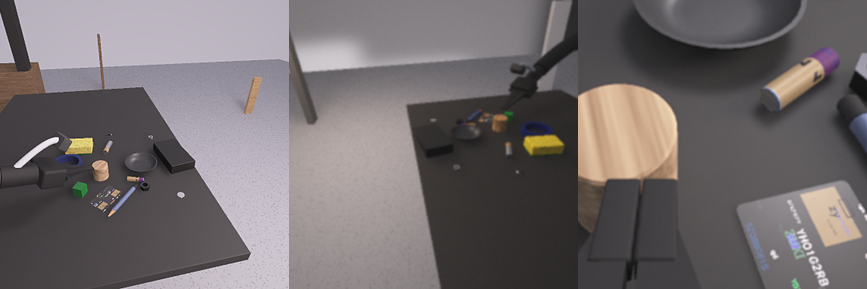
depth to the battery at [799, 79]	9.0 inches.
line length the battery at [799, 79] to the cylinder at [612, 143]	4.4 inches.
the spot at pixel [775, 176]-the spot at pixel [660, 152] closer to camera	The spot at pixel [660, 152].
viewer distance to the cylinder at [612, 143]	6.2 inches.
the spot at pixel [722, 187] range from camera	8.0 inches.
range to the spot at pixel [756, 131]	8.8 inches.
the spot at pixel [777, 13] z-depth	10.6 inches.
